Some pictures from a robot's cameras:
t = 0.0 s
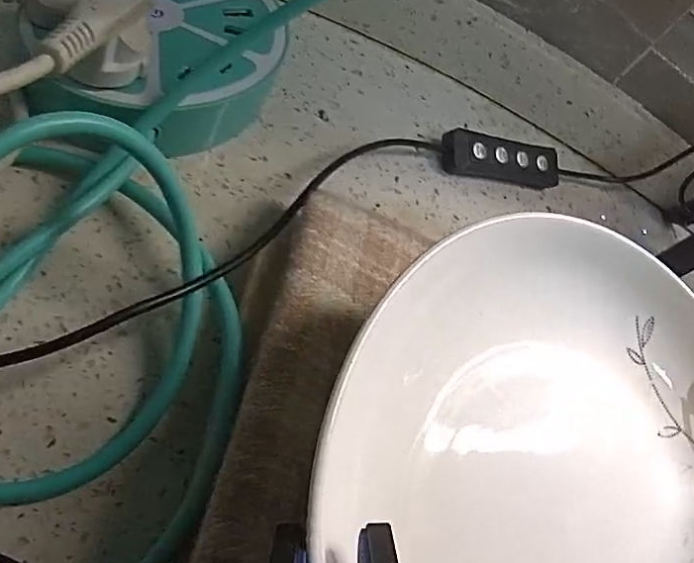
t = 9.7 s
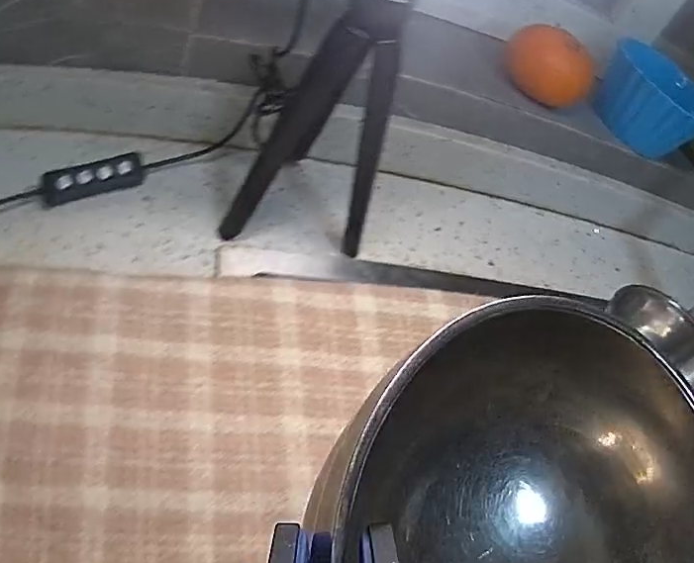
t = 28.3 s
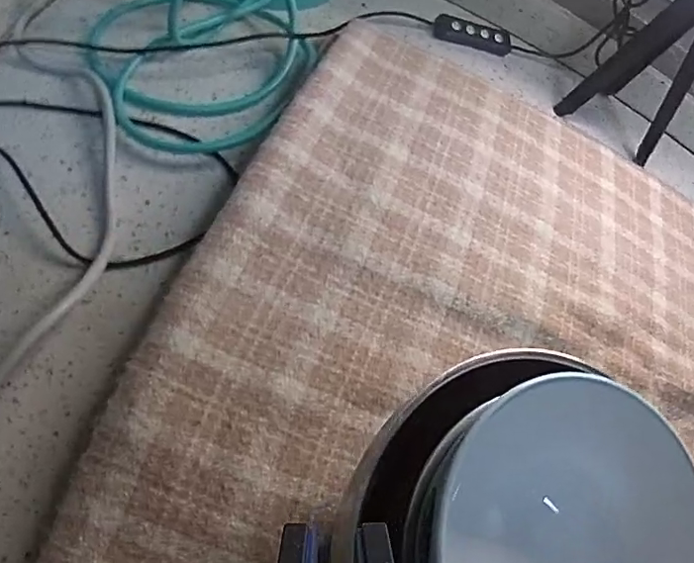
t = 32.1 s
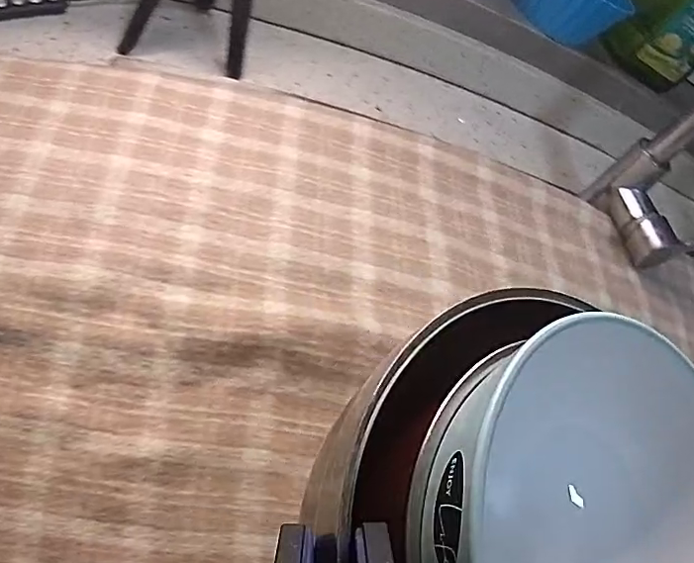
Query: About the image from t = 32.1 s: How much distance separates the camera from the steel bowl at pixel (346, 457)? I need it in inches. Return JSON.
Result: {"value_in": 4.7}
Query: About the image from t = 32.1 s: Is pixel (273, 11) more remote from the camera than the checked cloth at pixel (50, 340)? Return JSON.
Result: {"value": true}
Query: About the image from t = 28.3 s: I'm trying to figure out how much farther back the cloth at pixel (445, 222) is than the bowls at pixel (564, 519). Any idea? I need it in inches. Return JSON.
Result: {"value_in": 6.7}
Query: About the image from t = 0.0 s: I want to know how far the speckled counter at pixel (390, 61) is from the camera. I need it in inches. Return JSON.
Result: {"value_in": 12.6}
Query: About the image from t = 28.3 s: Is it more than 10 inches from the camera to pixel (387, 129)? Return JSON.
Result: {"value": true}
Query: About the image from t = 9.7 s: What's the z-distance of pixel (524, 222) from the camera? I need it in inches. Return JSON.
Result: {"value_in": 20.2}
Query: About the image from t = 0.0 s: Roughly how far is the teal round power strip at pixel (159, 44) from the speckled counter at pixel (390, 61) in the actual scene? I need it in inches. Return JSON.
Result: {"value_in": 5.4}
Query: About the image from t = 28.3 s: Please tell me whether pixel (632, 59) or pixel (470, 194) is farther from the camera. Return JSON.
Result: {"value": "pixel (632, 59)"}
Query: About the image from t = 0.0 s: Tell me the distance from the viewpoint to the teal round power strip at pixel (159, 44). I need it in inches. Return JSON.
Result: {"value_in": 8.8}
